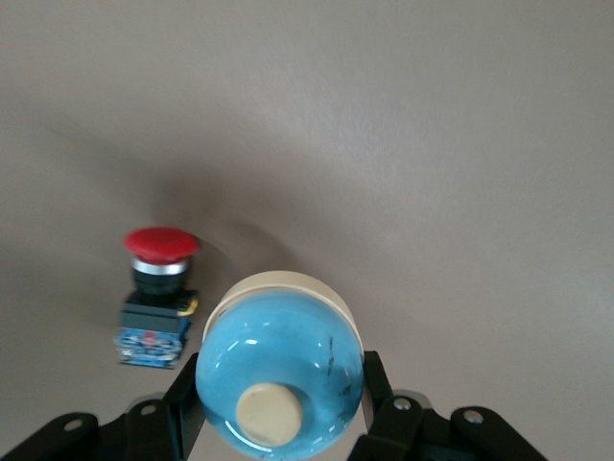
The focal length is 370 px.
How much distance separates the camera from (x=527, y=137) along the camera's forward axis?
0.227 m

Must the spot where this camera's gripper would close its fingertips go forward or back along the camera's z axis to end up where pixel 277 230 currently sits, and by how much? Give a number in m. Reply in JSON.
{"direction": "forward", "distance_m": 0.067}

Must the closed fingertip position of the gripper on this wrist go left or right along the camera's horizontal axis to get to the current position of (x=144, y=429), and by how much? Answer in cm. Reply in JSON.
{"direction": "left", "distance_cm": 3.5}

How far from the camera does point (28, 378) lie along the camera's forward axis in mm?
242

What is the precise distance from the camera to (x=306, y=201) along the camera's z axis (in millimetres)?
228

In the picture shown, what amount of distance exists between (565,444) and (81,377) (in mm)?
353

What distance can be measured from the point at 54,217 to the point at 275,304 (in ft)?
0.582

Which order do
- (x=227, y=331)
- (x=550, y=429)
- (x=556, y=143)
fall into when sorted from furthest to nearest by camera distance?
1. (x=550, y=429)
2. (x=556, y=143)
3. (x=227, y=331)

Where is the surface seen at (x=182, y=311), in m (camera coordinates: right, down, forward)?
(-0.073, 0.046, 0.213)

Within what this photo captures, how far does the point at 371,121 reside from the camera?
0.220 meters

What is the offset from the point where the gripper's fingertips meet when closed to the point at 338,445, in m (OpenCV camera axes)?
(0.032, 0.095, 0.104)

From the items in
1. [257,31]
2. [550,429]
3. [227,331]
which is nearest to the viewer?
[227,331]

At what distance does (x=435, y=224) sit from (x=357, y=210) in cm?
5.1

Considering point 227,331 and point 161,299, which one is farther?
point 161,299

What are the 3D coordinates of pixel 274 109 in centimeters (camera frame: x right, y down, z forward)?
(-2.0, -7.1, 21.5)

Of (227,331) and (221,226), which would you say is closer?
(227,331)

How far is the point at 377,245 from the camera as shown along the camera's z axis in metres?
0.236

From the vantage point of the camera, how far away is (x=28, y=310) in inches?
9.15

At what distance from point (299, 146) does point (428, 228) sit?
0.096 meters

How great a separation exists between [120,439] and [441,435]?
0.091m

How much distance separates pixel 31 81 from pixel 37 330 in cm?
15.2

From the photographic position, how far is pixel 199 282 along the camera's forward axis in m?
0.235

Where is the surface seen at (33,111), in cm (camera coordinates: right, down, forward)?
(-15.6, -6.8, 20.8)

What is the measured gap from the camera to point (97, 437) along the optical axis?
0.104 metres

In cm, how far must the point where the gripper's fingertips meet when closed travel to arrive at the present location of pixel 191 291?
9.3

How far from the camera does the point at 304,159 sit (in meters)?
0.222

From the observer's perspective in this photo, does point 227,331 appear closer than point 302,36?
Yes
